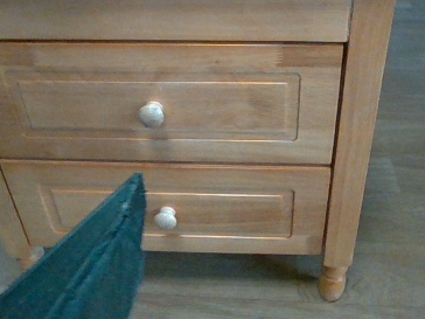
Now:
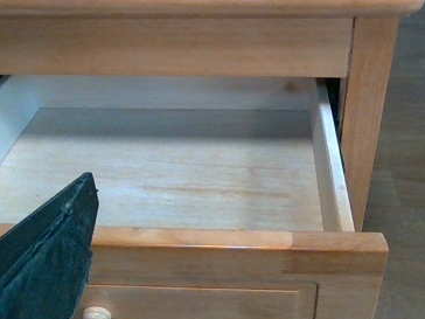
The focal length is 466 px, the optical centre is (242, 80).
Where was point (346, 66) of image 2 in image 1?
[346, 30]
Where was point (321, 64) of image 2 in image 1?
[322, 28]
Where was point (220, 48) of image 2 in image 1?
[221, 11]
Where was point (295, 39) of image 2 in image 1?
[296, 1]
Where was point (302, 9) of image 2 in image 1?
out of view
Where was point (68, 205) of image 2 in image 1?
on the gripper
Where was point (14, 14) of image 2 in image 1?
out of view
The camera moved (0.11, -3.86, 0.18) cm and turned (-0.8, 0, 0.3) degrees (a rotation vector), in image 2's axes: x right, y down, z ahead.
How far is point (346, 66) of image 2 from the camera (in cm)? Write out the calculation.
In image 1: (346, 30)
Lens distortion: small
With the camera's turn undone = (346, 30) rotated by (0.8, 0, -0.3) degrees = (346, 23)
Shift in y = 23 - 66 = -43 px
Pixels from centre = 23 - 80 = -57 px
Depth = (focal length × move down - pixels from centre × move ahead) / shift = (466 × (-3.86) - (-57) × 0.18) / (-43) = (-1798.76 - (-10.26)) / (-43) = -1788.5 / (-43) = 41.6 cm
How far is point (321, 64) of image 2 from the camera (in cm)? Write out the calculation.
In image 1: (322, 28)
Lens distortion: small
With the camera's turn undone = (322, 28) rotated by (0.8, 0, -0.3) degrees = (322, 21)
Shift in y = 21 - 64 = -43 px
Pixels from centre = 21 - 80 = -59 px
Depth = (focal length × move down - pixels from centre × move ahead) / shift = (466 × (-3.86) - (-59) × 0.18) / (-43) = (-1798.76 - (-10.62)) / (-43) = -1788.14 / (-43) = 41.6 cm
